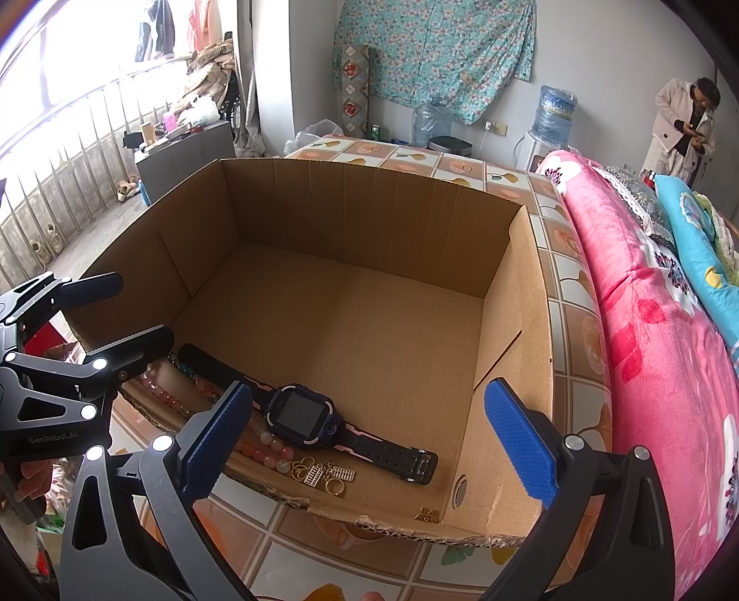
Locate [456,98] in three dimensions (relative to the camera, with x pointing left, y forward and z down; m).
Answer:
(-0.624, 1.504, -1.429)

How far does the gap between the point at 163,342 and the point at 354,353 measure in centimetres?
16.0

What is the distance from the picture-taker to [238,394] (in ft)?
0.321

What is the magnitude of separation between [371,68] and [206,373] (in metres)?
2.157

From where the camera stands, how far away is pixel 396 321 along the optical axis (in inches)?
10.65

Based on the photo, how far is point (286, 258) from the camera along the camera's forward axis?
32.5 centimetres

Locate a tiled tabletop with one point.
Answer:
[351, 573]

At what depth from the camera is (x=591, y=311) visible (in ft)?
0.917

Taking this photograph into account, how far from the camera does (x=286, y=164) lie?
252 mm

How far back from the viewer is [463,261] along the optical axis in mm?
265

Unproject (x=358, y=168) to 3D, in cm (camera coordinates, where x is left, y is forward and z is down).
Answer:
(0.6, 23.5, -12.4)

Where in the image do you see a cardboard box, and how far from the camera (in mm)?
(379,231), 276 mm

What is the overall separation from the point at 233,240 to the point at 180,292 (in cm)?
10.1

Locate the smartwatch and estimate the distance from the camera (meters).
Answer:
(303,416), 0.196 meters

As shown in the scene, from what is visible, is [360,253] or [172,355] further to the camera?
[360,253]

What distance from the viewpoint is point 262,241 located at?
0.338 m

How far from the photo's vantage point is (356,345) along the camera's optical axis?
255mm

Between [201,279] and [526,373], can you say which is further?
[201,279]

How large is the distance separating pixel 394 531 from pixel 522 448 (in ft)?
0.184

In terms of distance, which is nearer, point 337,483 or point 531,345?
point 531,345
